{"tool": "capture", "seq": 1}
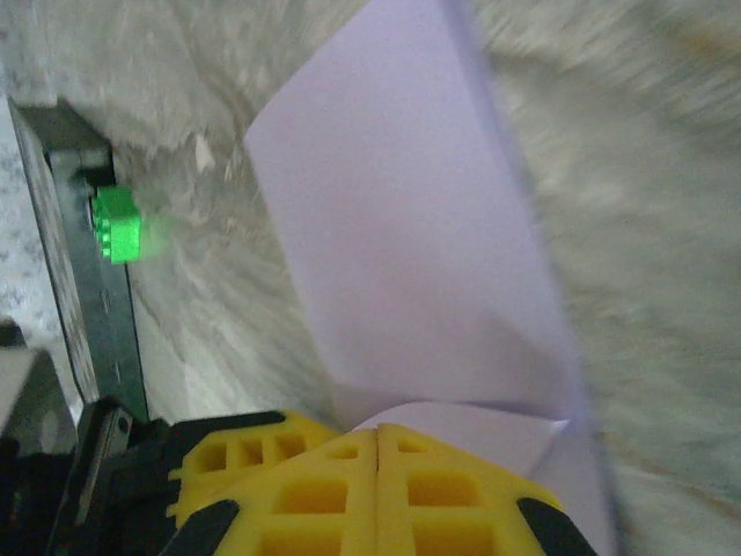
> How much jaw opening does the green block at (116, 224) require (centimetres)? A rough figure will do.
3 cm
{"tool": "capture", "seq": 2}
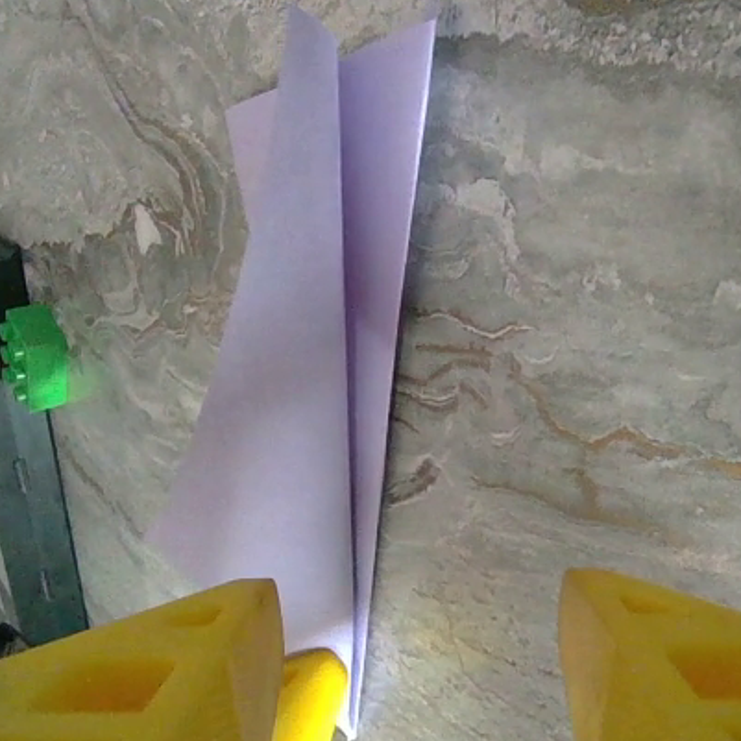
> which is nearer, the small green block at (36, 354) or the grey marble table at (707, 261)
The grey marble table
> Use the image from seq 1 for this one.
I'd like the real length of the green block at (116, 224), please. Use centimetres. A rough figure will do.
6 cm
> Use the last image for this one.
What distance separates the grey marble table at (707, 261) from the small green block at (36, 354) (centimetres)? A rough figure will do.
35 cm
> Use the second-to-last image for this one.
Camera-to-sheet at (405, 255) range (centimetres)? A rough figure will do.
12 cm
